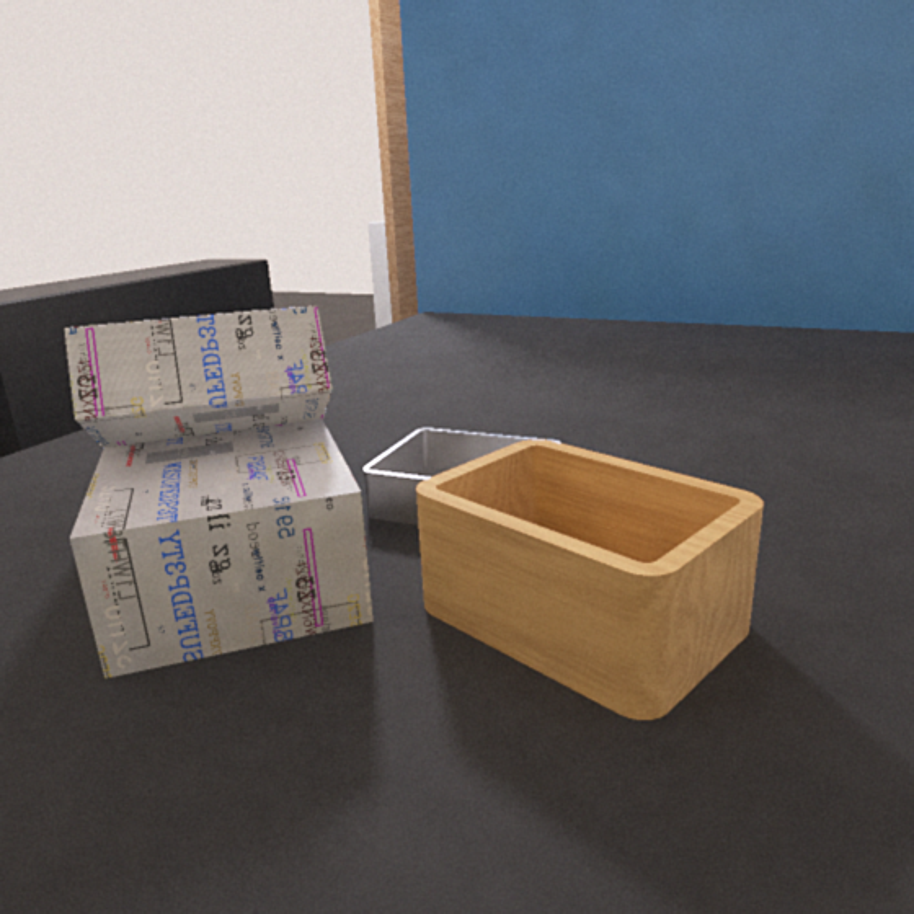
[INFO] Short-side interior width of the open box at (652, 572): 7 cm
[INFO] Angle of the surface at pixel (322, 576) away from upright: 0 deg
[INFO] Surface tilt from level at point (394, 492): 90 deg
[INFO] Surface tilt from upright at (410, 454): 0 deg
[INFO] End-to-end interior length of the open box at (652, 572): 10 cm
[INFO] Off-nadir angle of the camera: 69 deg
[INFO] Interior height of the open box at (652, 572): 5 cm
